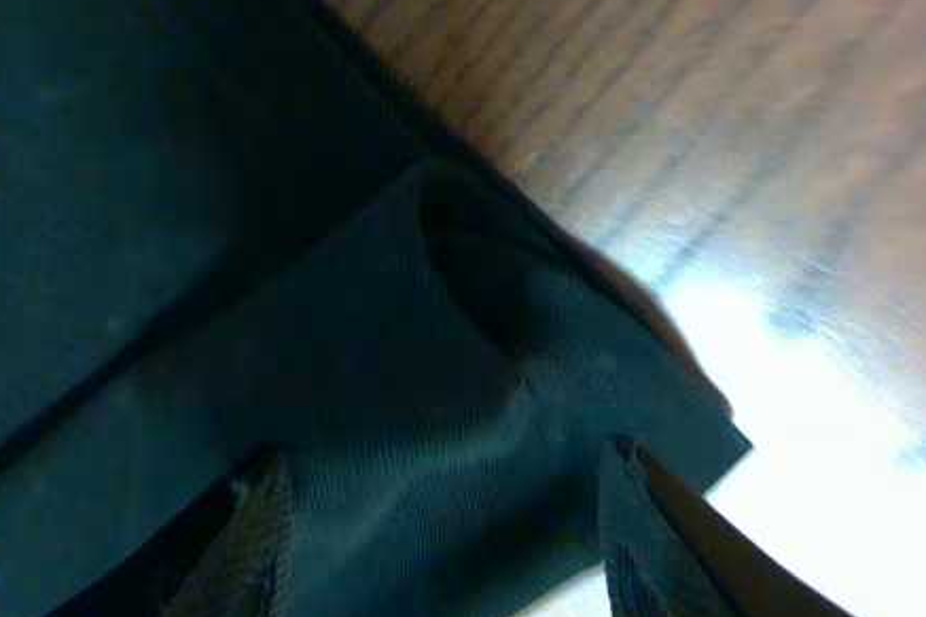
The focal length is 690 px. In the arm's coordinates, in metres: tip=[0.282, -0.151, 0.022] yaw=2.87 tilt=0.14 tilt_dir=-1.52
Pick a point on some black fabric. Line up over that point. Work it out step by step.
Black fabric: pixel (147, 253)
Spot straight below the gripper: (448, 386)
Error right in the picture ~ -0.057 m
Error up in the picture ~ 0.021 m
Picture right, in the arm's axes = (cos(yaw), sin(yaw)) = (cos(2.87), sin(2.87)) = (-0.963, 0.268)
Picture up, in the arm's axes = (-sin(yaw), cos(yaw)) = (-0.268, -0.963)
Move = error right * picture right + error up * picture up = -0.057 * (-0.963, 0.268) + 0.021 * (-0.268, -0.963) = (0.049, -0.035) m
New position = tip + move = (0.282, -0.151) + (0.049, -0.035) = (0.331, -0.186) m
Length of the move = sqrt(0.049**2 + (-0.035)**2) = 0.060 m
Lined up before moving (within 0.02 m)? 0.060 >= 0.02, so no
